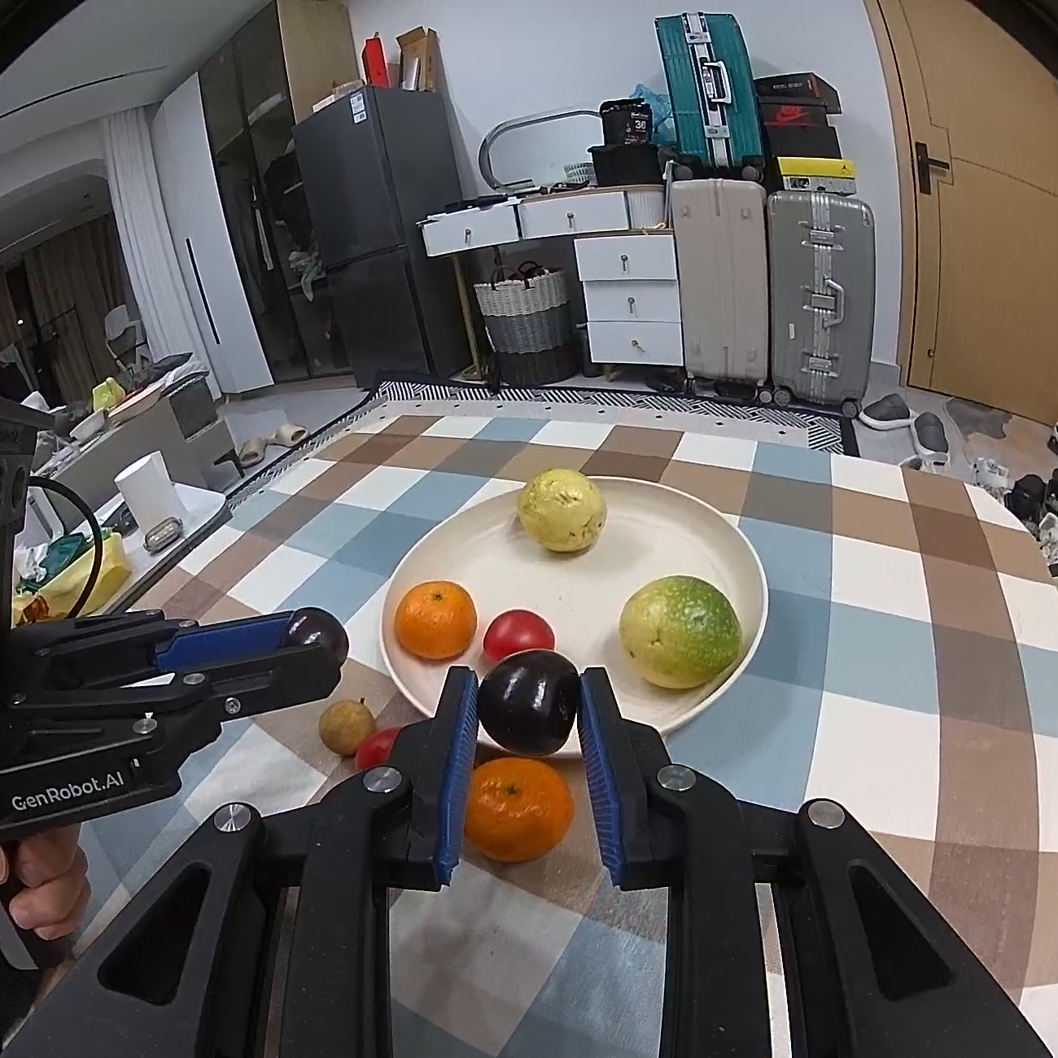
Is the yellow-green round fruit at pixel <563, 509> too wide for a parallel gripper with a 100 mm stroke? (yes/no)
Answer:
No.
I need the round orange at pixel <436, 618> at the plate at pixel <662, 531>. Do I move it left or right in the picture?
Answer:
Right.
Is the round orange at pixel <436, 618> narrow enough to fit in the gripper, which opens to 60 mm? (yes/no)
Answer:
Yes.
